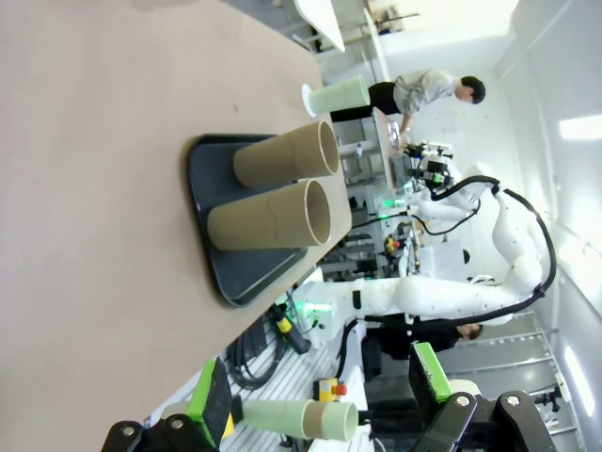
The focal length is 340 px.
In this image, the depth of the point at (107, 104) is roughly 32.8 cm.
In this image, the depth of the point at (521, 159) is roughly 397.1 cm.
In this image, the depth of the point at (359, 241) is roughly 265.2 cm.
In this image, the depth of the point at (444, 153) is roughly 104.6 cm.
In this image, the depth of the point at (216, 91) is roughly 52.8 cm.
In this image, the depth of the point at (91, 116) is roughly 30.9 cm.
